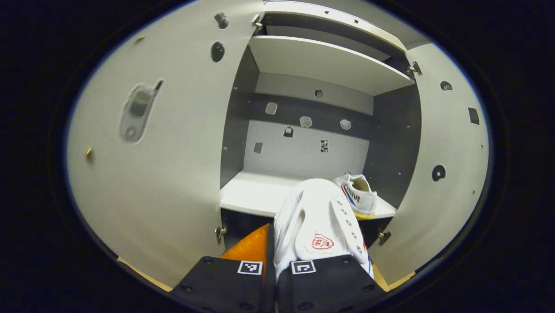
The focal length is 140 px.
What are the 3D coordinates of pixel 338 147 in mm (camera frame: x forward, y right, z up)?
(524, 243, 39)

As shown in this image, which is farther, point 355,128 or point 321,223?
point 355,128

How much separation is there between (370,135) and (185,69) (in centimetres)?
63.0

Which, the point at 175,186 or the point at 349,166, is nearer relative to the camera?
the point at 175,186

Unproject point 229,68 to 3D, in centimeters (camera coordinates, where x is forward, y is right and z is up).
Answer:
(19.0, -8.1, 17.2)

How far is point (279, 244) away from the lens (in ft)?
0.312

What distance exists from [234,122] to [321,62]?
333mm

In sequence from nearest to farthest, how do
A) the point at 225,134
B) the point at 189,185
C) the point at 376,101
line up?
1. the point at 189,185
2. the point at 225,134
3. the point at 376,101

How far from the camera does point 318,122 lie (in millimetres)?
502

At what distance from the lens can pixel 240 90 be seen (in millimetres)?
318

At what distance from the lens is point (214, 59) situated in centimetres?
13.5

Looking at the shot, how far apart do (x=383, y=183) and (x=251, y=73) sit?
23.39 inches

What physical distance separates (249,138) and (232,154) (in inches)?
6.49

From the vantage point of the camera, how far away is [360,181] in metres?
0.318

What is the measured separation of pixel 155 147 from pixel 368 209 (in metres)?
0.355

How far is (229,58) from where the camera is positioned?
171 millimetres

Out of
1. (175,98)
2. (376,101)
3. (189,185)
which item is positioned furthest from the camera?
(376,101)

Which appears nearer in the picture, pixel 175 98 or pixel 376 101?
pixel 175 98

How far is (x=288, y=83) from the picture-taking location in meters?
0.465

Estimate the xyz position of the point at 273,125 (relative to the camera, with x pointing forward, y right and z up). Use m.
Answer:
(0.511, -0.015, 0.131)

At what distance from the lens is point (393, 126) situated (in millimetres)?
350

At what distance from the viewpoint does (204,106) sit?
15.8 cm

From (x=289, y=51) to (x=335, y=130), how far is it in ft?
1.187
